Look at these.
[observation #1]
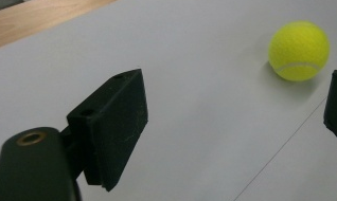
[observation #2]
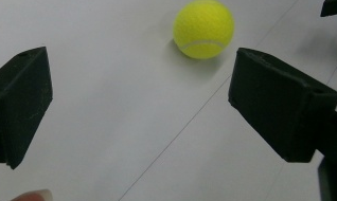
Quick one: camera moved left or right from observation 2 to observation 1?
Left
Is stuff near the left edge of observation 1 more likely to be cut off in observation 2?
Yes
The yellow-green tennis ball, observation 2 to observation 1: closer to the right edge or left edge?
Right edge
